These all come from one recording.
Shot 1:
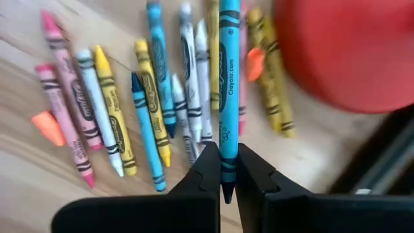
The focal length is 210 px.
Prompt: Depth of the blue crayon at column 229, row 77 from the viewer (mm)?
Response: 83

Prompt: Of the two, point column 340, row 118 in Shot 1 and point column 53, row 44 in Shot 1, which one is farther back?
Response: point column 340, row 118 in Shot 1

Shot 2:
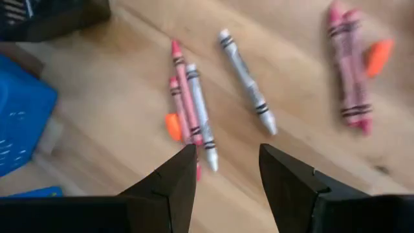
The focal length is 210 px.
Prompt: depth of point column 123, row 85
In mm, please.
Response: 198

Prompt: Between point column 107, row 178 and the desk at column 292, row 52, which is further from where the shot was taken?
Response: point column 107, row 178

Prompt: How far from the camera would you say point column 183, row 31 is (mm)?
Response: 183

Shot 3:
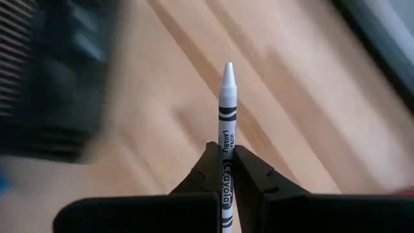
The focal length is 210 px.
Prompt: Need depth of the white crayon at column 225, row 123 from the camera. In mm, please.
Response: 95

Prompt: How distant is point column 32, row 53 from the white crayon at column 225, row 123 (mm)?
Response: 200

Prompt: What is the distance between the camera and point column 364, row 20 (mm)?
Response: 192

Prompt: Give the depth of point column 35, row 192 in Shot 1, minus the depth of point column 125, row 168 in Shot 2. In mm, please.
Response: -45

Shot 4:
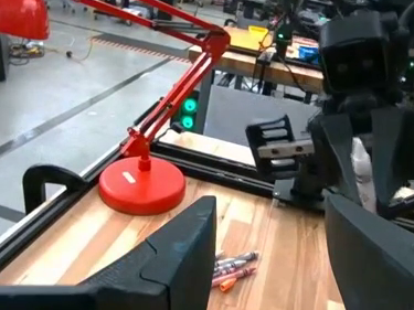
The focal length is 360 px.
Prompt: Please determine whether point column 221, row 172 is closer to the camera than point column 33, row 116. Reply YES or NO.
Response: YES

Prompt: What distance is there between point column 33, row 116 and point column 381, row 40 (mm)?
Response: 3020

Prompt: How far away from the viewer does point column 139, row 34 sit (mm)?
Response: 5682

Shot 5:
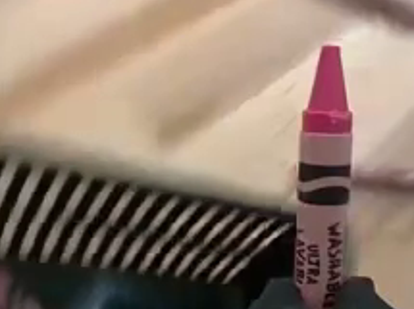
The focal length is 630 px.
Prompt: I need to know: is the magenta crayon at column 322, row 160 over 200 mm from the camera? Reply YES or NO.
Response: NO

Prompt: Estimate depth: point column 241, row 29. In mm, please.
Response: 316

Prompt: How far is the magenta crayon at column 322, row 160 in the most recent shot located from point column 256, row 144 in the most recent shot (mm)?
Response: 191

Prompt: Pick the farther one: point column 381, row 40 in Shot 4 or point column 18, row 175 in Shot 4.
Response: point column 18, row 175 in Shot 4

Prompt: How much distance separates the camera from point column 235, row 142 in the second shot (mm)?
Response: 181

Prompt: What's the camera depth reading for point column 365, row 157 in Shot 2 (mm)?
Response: 162

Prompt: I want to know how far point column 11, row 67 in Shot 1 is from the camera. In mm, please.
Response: 135

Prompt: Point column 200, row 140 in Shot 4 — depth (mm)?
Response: 824

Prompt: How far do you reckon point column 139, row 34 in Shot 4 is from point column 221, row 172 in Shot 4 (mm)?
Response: 5437

